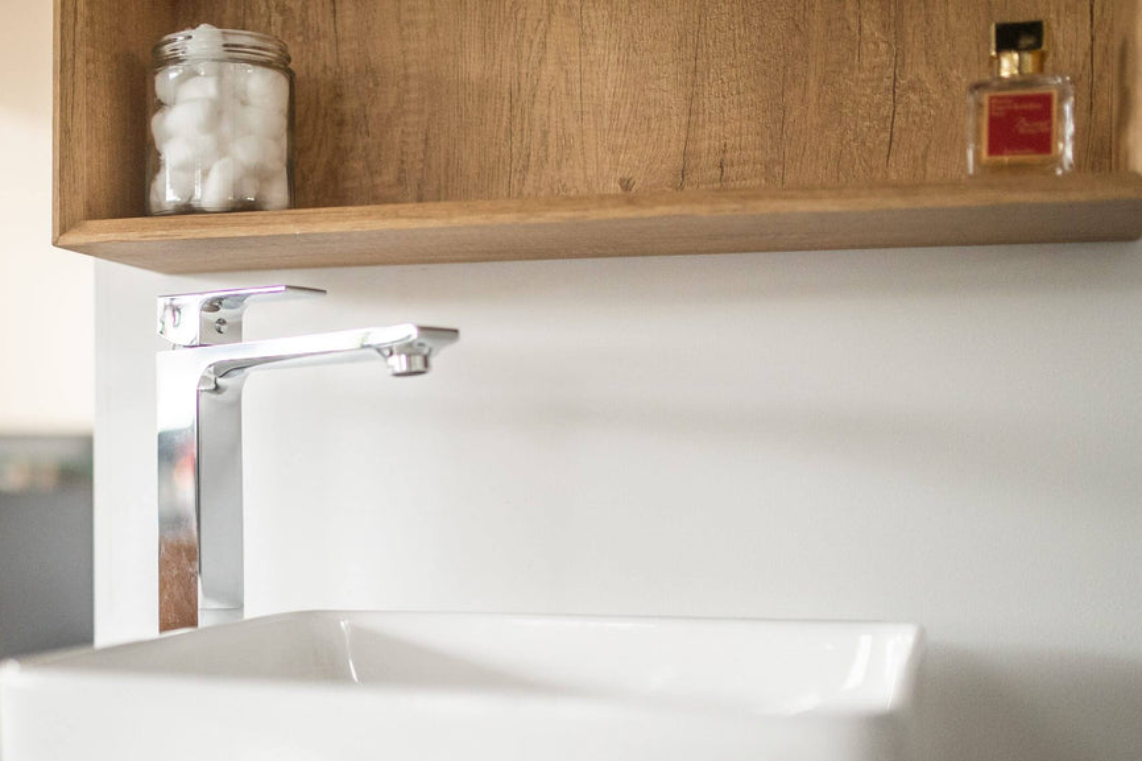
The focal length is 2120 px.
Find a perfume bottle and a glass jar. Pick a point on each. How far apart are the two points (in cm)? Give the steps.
Perfume bottle: pixel (1020, 110), depth ≈ 140.4 cm
Glass jar: pixel (222, 121), depth ≈ 152.1 cm
Difference in the image plane ≈ 54.2 cm
Depth difference = 152.1 - 140.4 = 11.7 cm
Straight-line distance = √(difference in the image plane² + depth difference²) = √(54.2² + 11.7²) = 55.4 cm
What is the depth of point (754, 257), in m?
1.552
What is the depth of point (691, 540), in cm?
157.1
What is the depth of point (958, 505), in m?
1.519
